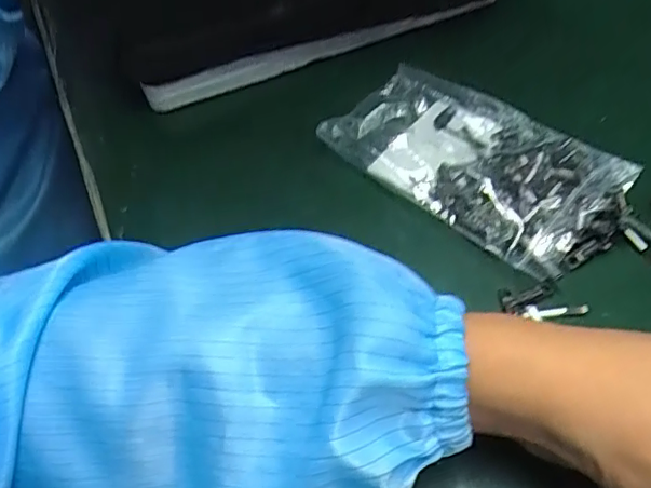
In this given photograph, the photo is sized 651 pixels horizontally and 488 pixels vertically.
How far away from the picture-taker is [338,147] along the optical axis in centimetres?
35.4

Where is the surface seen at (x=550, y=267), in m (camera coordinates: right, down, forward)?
(0.103, 0.011, 0.283)

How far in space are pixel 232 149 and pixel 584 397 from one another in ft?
1.05

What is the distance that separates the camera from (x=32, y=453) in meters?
0.22

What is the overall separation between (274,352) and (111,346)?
59mm

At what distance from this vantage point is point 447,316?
204mm

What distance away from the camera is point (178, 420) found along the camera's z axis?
21.3 cm

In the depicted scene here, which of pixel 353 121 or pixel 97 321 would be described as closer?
pixel 97 321

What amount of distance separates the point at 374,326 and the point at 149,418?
0.280 ft

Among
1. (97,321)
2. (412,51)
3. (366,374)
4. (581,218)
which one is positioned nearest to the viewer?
(366,374)

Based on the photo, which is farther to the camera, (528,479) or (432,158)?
(432,158)

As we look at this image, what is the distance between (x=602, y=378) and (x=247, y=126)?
0.30 metres

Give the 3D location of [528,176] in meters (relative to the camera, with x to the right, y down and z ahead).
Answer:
(0.104, -0.035, 0.318)

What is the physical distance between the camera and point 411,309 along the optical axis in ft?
0.65

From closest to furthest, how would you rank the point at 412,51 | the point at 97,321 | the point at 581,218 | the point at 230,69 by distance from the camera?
1. the point at 97,321
2. the point at 581,218
3. the point at 230,69
4. the point at 412,51

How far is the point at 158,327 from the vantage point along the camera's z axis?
0.726 ft

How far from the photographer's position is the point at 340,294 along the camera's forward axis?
0.678 ft

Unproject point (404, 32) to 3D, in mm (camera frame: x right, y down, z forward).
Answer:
(54, -144, 422)

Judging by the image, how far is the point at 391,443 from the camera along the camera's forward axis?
19.9 centimetres

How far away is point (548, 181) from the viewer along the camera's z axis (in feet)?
1.05

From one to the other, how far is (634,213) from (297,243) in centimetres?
17.9

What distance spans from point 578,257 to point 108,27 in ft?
1.07

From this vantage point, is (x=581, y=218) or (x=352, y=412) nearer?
(x=352, y=412)
